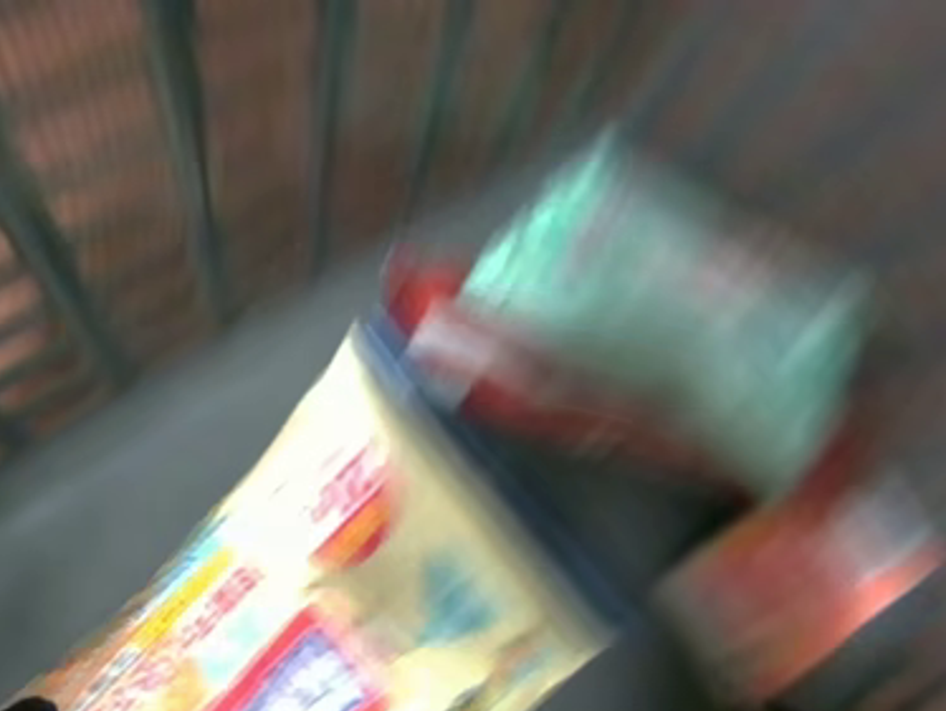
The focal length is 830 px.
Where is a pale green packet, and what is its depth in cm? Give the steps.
Pixel: (669, 292)
Endpoints: (532, 208), (843, 402)
Size in pixels = √((843 - 532)² + (402 - 208)²) = 367 px
Physical size ≈ 12.9 cm
Depth = focal length × physical size / size in pixels = 830 × 12.9 / 367 = 29.2 cm
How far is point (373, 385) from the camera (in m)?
0.29
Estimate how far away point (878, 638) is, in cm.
30.0
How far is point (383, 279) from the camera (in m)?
0.29
